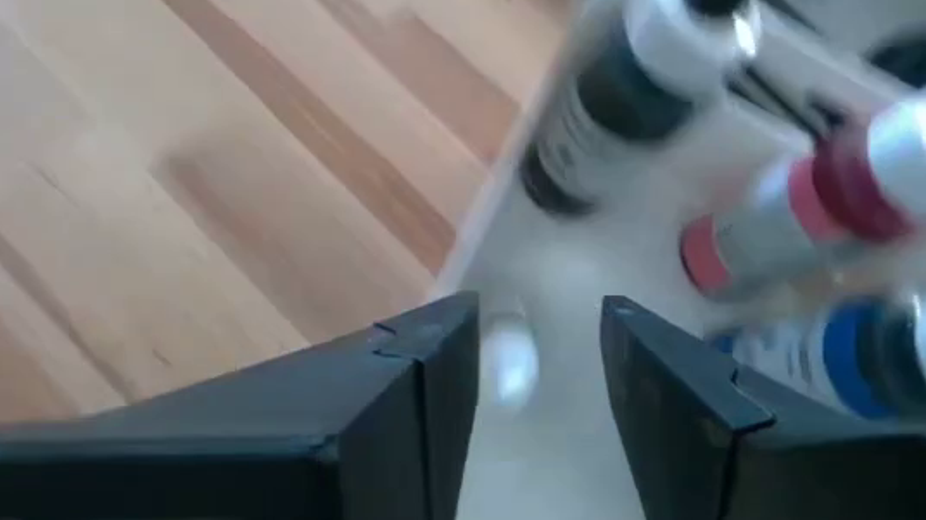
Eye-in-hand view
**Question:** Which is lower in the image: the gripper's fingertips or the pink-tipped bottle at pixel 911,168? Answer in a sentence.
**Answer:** In the image, the gripper's fingertips appear lower than the pink-tipped bottle at pixel 911,168.

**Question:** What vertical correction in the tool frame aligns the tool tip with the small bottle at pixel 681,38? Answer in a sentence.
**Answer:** In the end effector frame, the vertical misalignment between the approach axis and the small bottle at pixel 681,38 is 0.050 m up.

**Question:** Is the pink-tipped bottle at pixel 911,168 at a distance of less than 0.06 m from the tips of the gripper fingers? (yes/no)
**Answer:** No

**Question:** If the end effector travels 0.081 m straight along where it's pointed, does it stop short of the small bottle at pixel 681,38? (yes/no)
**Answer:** No

